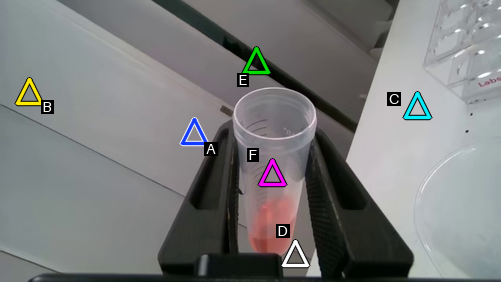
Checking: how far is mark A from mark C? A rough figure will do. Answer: About 27 in.
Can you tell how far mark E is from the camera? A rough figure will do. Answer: About 59 in.
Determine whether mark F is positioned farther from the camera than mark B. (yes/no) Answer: No.
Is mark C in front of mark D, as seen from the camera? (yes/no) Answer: Yes.
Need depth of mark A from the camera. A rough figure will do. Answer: About 35 in.
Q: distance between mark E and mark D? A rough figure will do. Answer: About 42 in.
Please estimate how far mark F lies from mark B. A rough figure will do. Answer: About 44 in.
